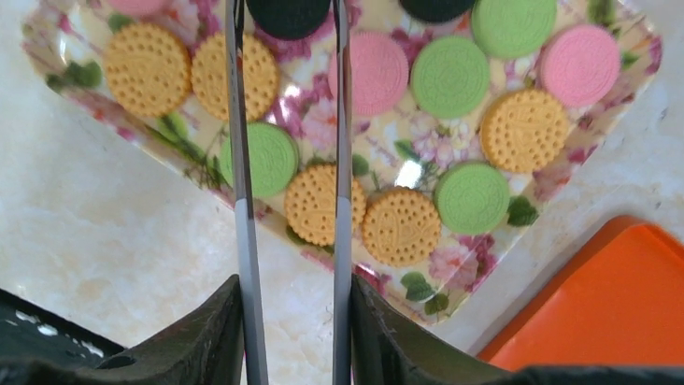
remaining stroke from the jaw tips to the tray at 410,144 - 11 centimetres
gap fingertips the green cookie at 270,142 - 11 centimetres
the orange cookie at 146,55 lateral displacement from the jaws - left by 8 centimetres
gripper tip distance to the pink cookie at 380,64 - 14 centimetres
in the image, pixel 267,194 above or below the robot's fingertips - above
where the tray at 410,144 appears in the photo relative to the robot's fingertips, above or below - above
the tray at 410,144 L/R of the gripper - right
